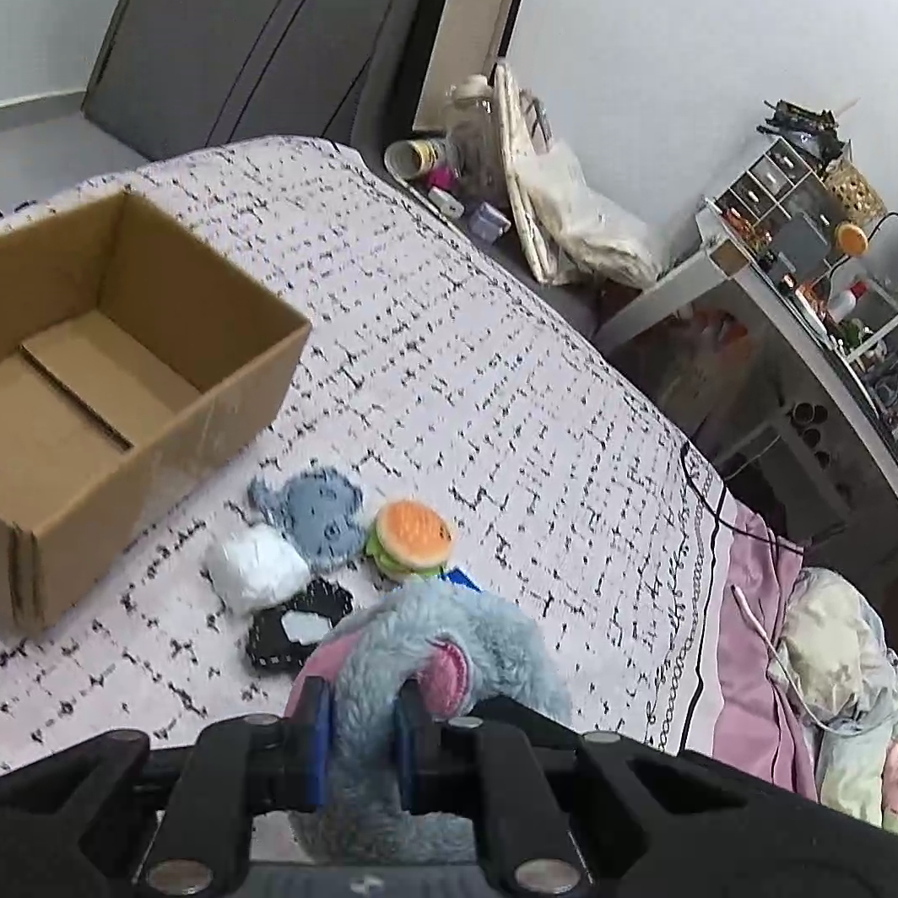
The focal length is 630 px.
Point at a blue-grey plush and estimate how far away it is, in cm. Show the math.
Position in the image: (316, 508)
Opposite edges: (289, 479), (359, 554)
Span in the image = sqrt((359 - 289)^2 + (554 - 479)^2) = 103 px
Actual span ≈ 6.0 cm
Depth = focal length * actual span / span in the image = 630 * 6.0 / 103 = 36.7 cm
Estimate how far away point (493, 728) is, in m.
0.099
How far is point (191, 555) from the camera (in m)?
0.325
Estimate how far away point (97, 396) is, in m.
0.337
